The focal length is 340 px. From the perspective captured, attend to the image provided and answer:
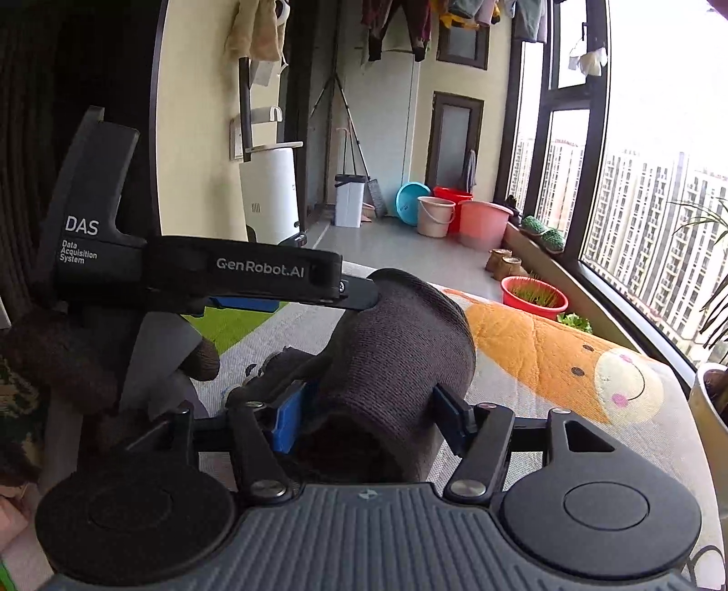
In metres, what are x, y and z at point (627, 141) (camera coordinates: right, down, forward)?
(1.170, -0.756, 1.050)

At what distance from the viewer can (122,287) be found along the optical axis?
4.44 inches

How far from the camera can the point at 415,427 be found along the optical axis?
0.373 feet

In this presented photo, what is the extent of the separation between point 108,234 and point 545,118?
93.66 inches

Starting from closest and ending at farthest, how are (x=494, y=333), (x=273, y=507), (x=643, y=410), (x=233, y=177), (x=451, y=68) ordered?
(x=273, y=507) < (x=643, y=410) < (x=494, y=333) < (x=233, y=177) < (x=451, y=68)

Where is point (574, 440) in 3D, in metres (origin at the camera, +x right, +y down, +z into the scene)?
(0.056, 0.036, 0.075)

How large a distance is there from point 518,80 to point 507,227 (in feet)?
4.258

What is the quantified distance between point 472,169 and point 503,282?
151.2 cm

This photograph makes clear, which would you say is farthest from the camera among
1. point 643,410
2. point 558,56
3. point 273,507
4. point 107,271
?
point 558,56

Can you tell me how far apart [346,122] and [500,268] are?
1670 mm

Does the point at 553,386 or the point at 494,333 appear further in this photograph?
the point at 494,333

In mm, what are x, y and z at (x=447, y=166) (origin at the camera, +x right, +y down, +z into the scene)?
(662, -1183, 2591)

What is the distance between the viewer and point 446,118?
7.820 feet

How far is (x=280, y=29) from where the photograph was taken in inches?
22.92

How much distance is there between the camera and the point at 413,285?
0.172 meters

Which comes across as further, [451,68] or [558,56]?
[451,68]

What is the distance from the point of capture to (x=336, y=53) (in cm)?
210.9

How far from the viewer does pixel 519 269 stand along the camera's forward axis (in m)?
1.711

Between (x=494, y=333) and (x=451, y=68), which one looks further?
(x=451, y=68)

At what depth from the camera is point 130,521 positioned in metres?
0.039

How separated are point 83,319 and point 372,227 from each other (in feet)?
7.983

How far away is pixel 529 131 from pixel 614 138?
107.1 cm

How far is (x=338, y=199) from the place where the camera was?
7.609 feet
